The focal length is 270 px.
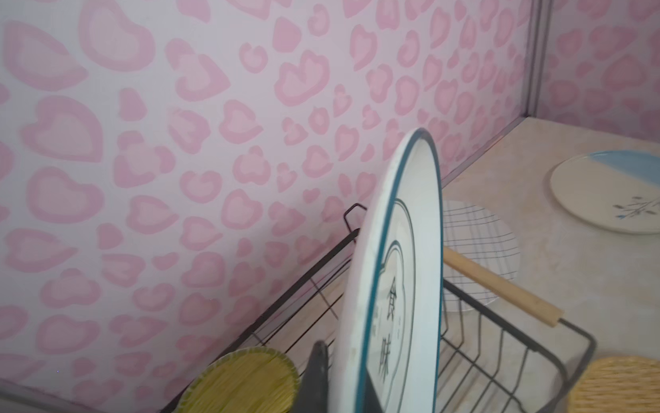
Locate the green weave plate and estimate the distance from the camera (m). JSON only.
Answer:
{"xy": [237, 396], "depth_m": 0.399}

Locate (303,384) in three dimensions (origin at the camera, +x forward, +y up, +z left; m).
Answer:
(0.074, -0.045, 0.007)

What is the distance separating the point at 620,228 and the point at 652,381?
0.236 meters

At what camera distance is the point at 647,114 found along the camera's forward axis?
1.904 ft

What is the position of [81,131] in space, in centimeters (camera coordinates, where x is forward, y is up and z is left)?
(32.8, 8.5, 30.0)

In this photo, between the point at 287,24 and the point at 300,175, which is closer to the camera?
the point at 287,24

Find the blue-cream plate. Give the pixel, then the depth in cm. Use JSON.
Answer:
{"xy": [629, 196], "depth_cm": 48.4}

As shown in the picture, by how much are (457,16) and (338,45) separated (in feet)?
0.924

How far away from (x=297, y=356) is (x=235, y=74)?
1.522ft

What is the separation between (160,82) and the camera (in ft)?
1.141

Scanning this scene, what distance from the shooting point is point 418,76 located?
54.2cm

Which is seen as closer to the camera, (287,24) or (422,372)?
(422,372)

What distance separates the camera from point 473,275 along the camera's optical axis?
0.972ft

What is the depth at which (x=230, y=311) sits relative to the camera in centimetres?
53.9

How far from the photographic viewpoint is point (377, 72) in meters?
0.494

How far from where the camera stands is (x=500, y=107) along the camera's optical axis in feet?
2.341

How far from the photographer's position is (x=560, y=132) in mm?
652

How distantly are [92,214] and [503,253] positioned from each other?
2.162ft

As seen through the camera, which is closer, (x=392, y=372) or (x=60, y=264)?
(x=392, y=372)
